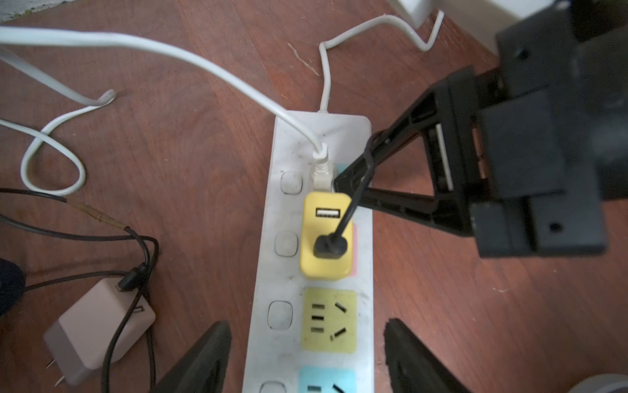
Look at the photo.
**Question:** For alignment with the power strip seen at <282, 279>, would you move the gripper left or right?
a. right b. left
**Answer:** b. left

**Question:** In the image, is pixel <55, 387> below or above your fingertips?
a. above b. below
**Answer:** b. below

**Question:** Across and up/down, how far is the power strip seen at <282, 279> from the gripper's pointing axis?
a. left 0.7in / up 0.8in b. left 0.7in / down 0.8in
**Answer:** b. left 0.7in / down 0.8in

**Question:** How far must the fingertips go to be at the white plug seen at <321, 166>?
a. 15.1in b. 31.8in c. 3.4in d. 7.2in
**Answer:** c. 3.4in

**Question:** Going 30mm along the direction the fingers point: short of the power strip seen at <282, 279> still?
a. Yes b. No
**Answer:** a. Yes

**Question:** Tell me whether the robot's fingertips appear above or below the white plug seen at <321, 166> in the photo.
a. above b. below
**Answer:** b. below

